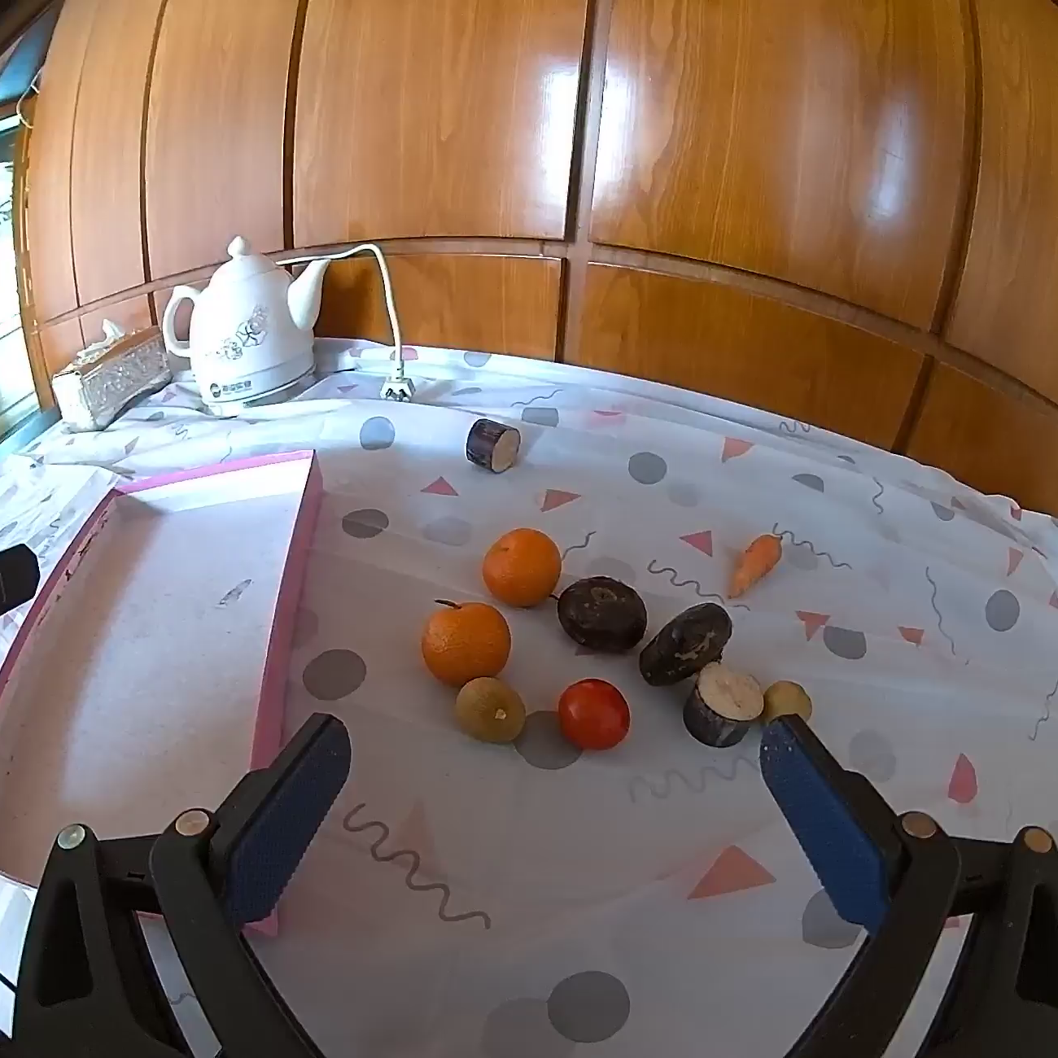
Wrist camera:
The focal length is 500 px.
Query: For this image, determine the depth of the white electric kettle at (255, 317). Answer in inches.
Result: The depth is 15.9 in.
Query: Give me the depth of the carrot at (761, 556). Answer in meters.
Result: Depth: 0.301 m.
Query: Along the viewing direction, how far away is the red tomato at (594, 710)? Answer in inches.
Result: 7.7 in.
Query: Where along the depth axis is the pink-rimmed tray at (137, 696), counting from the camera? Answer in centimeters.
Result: The camera is 18.1 cm from the pink-rimmed tray at (137, 696).
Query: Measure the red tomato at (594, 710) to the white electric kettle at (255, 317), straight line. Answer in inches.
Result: Just about 19.7 in.
